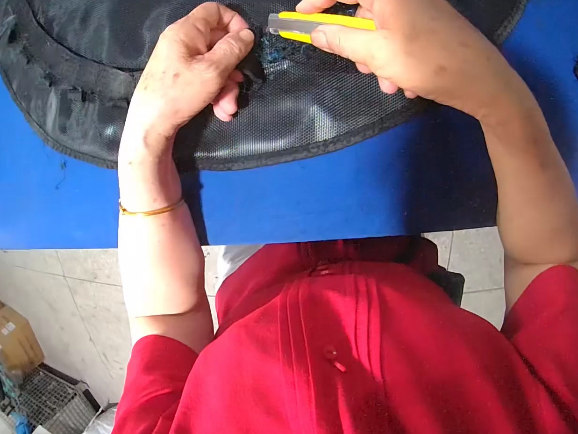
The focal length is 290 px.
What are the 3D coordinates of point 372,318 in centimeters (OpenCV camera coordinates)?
(6.2, 7.4, 19.6)

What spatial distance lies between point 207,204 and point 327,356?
7.40 inches

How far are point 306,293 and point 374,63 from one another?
17.6cm

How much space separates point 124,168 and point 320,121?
174 millimetres

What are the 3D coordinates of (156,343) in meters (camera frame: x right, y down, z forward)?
(-0.133, 0.131, 0.249)

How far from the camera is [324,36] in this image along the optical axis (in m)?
0.174

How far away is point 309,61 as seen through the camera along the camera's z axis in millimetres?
226

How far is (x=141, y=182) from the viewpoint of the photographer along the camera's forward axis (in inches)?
8.30

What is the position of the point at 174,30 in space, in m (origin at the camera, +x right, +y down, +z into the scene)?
(-0.082, -0.140, 0.167)

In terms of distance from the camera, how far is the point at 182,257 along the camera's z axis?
26.7 cm

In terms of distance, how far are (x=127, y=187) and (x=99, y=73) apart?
0.163 meters

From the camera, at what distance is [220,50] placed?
7.39 inches

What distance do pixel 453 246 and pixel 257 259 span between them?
896mm

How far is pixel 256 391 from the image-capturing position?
0.165 metres

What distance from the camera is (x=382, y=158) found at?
247 mm

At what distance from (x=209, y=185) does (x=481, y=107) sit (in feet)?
0.805

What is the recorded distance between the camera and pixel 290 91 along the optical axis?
0.781 ft

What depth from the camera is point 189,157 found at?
267 millimetres
